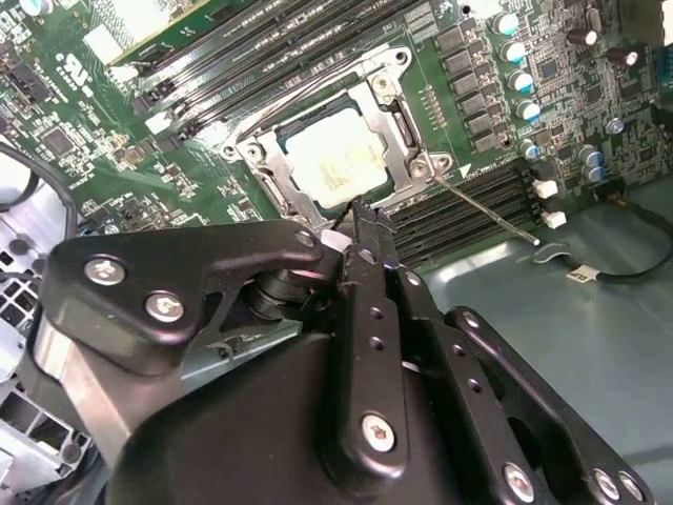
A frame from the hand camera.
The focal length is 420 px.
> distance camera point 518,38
It's about 181 mm away.
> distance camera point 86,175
It's about 218 mm away.
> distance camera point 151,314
It's about 66 mm away.
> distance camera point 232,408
It's about 62 mm away.
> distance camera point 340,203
It's about 219 mm away.
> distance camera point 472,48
It's about 183 mm away.
